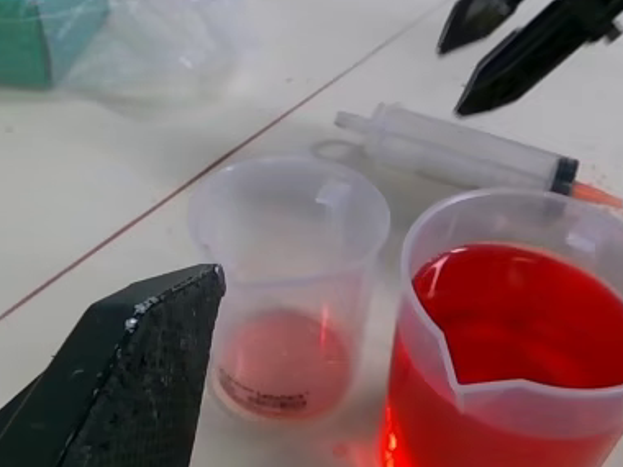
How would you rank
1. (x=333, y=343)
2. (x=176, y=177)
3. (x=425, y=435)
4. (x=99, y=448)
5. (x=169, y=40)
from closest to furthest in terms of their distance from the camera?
(x=99, y=448) → (x=425, y=435) → (x=333, y=343) → (x=176, y=177) → (x=169, y=40)

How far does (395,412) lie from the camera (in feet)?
0.692

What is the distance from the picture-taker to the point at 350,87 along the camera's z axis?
0.482 m

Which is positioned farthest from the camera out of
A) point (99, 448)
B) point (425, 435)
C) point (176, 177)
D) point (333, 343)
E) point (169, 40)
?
point (169, 40)

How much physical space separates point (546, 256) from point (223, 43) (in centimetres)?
35.3

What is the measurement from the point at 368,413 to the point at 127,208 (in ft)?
0.582

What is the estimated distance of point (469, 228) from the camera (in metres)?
0.231

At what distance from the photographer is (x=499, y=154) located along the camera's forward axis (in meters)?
0.382

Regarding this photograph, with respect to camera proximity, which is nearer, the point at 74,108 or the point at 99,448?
the point at 99,448

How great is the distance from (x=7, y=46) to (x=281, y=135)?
17.7cm

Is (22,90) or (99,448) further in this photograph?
(22,90)

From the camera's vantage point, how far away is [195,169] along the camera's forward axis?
0.396 metres

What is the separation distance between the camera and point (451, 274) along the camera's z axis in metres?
0.234

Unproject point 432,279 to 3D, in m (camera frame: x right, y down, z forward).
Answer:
(0.043, 0.016, 0.229)

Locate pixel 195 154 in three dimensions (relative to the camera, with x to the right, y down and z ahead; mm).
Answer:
(-70, -48, 407)

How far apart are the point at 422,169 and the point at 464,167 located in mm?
27

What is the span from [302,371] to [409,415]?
0.059 m

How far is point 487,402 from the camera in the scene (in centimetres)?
16.9

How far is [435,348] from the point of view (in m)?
0.180

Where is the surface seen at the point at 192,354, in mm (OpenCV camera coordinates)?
(-16, 16, 88)

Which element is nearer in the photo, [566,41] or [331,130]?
[566,41]

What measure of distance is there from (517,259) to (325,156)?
0.198 metres

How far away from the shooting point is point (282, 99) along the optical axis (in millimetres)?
463
